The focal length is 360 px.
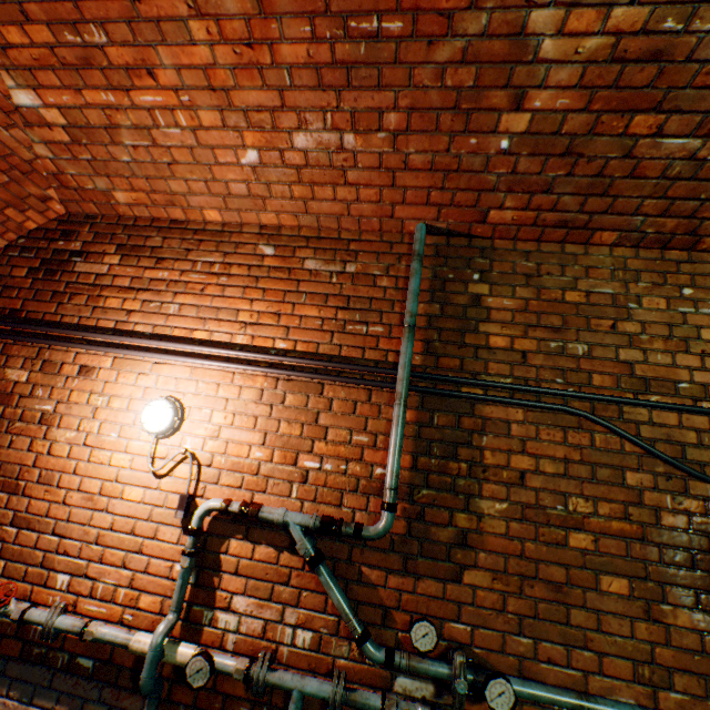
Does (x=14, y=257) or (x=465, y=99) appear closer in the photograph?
(x=465, y=99)

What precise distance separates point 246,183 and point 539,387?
235cm

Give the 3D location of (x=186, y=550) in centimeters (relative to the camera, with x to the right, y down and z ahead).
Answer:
(-96, 112, 203)

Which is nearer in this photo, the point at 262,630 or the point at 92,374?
the point at 262,630

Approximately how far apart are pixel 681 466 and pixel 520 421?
842mm

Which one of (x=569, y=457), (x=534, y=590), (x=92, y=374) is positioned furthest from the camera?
(x=92, y=374)

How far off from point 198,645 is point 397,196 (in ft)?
9.53

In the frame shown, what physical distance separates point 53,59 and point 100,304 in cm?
148

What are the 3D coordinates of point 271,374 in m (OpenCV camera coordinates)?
(-0.57, 0.13, 2.40)

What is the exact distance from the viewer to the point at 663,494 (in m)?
1.95

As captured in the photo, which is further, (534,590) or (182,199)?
(182,199)

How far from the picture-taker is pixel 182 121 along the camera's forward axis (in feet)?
7.08

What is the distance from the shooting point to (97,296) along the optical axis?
108 inches

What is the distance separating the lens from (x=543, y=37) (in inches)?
60.9

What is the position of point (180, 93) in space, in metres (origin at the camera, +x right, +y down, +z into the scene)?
(-0.99, -1.48, 2.02)

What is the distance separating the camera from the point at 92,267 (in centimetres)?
283

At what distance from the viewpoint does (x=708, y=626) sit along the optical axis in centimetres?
177

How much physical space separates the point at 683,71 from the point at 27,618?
4330 millimetres

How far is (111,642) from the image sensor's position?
76.4 inches

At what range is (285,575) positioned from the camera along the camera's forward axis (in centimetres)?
203

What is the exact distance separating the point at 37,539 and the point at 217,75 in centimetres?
297

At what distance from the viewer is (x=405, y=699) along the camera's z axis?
1.81 metres

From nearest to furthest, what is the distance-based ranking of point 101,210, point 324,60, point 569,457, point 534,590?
point 324,60
point 534,590
point 569,457
point 101,210
